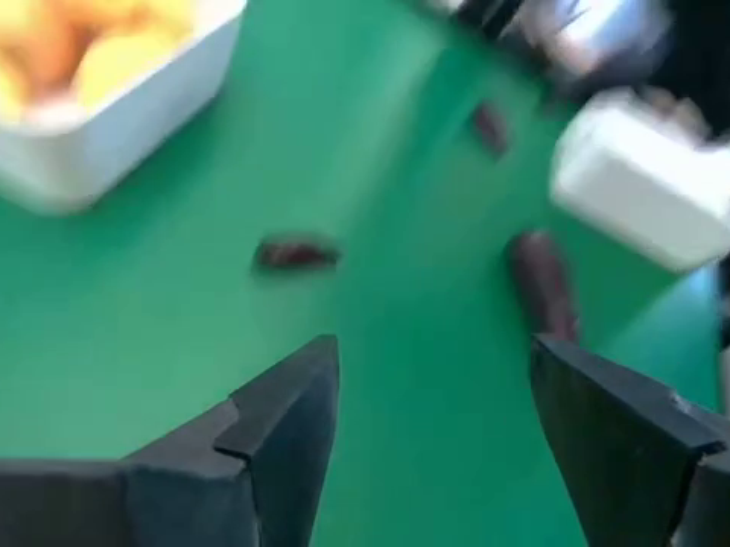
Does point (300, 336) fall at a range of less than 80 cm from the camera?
yep
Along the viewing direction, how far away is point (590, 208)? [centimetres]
49.3
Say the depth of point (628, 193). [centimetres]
46.6
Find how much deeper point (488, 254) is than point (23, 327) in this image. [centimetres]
15.6
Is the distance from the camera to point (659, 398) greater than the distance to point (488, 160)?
nope
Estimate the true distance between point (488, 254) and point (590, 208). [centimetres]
14.8
